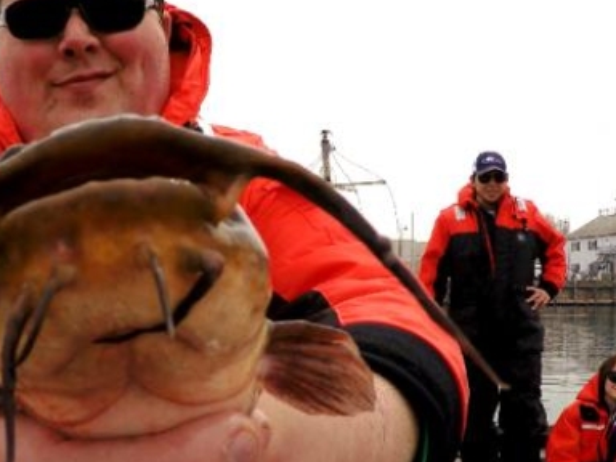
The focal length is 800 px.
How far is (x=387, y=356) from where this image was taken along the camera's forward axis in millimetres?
1422

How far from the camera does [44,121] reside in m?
1.93

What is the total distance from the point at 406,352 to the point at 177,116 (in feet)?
3.18

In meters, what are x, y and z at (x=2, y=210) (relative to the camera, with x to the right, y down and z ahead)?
(-0.29, -0.02, 0.72)

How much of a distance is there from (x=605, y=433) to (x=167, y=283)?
738 cm

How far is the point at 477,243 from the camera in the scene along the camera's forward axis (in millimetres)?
7545

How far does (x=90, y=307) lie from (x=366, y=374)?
0.48 meters

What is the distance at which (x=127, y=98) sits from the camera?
6.54ft

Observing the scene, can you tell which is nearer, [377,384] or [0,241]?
[0,241]

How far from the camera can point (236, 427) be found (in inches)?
35.1

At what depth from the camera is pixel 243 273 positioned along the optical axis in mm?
803

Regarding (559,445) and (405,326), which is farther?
(559,445)

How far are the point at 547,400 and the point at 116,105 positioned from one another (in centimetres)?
2175

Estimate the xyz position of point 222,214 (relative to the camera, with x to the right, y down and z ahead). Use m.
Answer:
(-0.08, -0.02, 0.77)

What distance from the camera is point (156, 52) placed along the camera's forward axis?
201 cm

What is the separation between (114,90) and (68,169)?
51.8 inches

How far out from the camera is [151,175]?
2.50ft

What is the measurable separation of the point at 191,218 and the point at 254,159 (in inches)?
3.5

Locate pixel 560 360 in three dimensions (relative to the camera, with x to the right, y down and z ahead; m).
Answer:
(9.07, 4.82, 32.06)

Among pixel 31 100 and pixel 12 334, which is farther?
pixel 31 100

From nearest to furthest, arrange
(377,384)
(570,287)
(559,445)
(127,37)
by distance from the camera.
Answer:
(377,384) < (127,37) < (559,445) < (570,287)

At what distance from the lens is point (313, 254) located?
5.86ft

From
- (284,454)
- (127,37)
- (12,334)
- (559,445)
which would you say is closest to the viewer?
(12,334)
